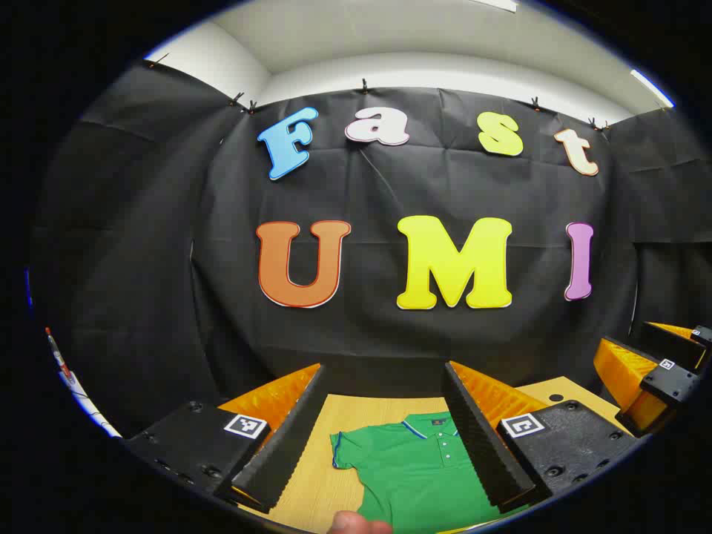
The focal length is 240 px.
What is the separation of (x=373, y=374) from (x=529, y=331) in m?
0.50

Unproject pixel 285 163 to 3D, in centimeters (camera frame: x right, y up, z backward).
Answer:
(-25.1, 39.8, -72.2)

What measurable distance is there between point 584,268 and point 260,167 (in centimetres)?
117.0

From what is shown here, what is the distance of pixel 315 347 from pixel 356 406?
23.4cm

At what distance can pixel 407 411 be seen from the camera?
20.86 inches

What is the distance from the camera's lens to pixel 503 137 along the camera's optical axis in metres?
0.63

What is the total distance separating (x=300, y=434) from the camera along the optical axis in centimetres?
8.1

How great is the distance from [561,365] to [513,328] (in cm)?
30.7

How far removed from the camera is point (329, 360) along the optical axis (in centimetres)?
66.2

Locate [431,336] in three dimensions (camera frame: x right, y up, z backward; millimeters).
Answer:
(205, -221, -612)

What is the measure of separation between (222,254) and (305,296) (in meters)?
0.32

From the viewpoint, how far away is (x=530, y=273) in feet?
1.86

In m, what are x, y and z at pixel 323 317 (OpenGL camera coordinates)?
(-0.096, -0.164, -0.674)

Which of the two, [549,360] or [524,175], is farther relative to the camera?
[524,175]

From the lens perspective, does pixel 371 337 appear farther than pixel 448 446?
Yes

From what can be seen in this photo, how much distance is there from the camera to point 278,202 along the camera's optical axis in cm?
71.5

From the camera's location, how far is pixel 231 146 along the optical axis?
0.72 m

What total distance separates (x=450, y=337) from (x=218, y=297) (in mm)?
723

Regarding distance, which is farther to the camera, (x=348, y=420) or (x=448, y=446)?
(x=348, y=420)

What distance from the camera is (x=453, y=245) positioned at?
621mm

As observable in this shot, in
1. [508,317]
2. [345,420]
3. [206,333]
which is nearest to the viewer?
[345,420]

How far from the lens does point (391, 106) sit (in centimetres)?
69.4

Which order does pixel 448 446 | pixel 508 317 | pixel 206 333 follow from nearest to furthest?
pixel 448 446 < pixel 508 317 < pixel 206 333
